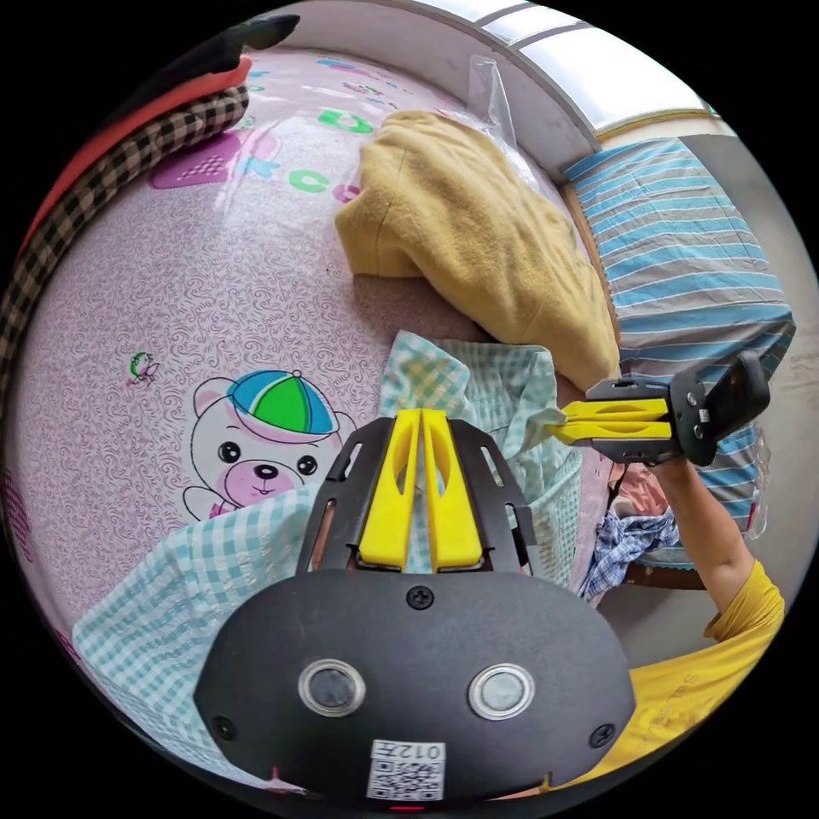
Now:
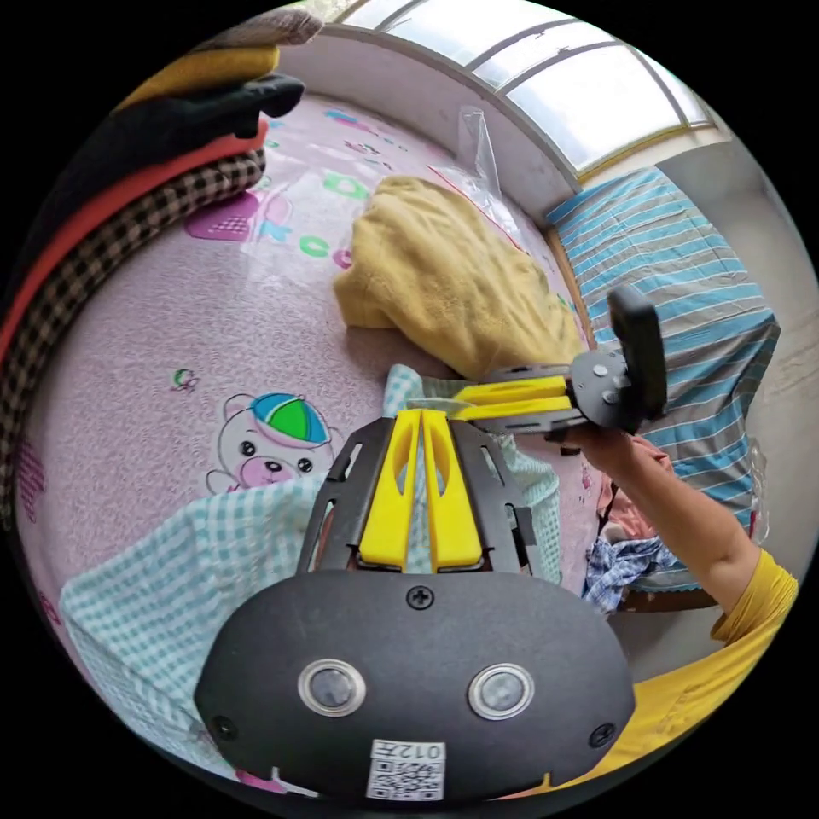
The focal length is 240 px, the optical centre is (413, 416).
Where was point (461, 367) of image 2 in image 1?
[495, 328]
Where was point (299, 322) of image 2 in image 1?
[290, 271]
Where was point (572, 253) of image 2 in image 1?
[589, 211]
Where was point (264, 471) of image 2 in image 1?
[255, 479]
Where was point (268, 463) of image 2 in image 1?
[259, 468]
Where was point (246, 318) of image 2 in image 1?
[218, 273]
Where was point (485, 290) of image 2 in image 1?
[525, 236]
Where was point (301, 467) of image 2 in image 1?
[303, 469]
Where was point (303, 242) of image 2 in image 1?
[294, 177]
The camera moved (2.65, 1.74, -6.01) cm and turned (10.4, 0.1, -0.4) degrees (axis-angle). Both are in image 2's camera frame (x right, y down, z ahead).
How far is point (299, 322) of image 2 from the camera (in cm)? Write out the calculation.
Same point in image 1: (290, 271)
Lens distortion: too large to triangulate
Depth: about 24.3 cm
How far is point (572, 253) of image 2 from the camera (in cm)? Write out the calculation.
Same point in image 1: (589, 211)
Lens distortion: too large to triangulate
Depth: about 110.7 cm
